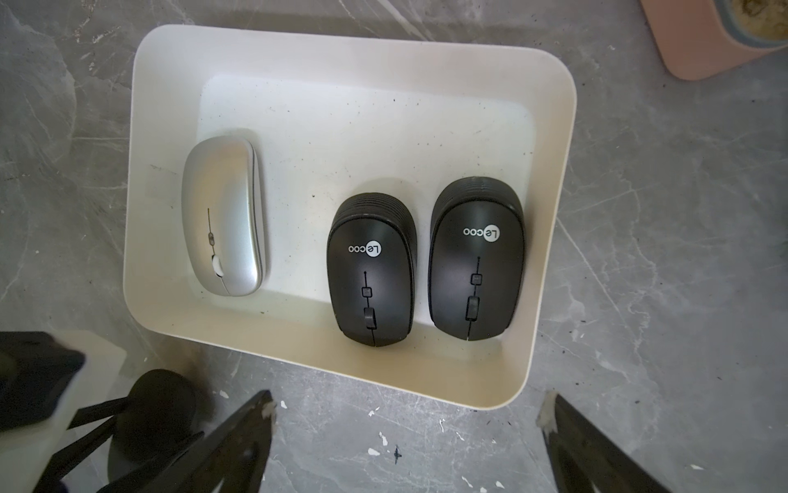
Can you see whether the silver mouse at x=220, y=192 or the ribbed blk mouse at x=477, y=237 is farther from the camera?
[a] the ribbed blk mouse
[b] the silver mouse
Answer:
[b] the silver mouse
